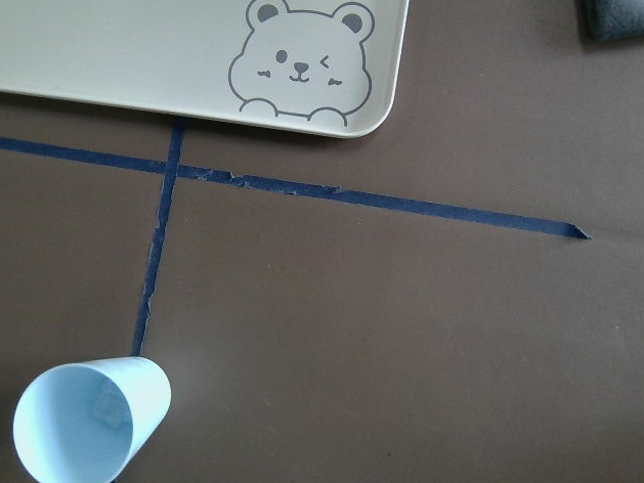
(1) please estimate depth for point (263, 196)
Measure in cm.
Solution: Approximately 36.8 centimetres.
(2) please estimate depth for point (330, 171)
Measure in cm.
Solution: Approximately 36.5 centimetres.
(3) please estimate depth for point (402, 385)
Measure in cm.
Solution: Approximately 35.1 centimetres.
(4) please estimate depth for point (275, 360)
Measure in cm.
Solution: Approximately 35.9 centimetres.
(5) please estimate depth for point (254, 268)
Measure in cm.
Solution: Approximately 36.5 centimetres.
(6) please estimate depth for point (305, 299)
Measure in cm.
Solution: Approximately 36.0 centimetres.
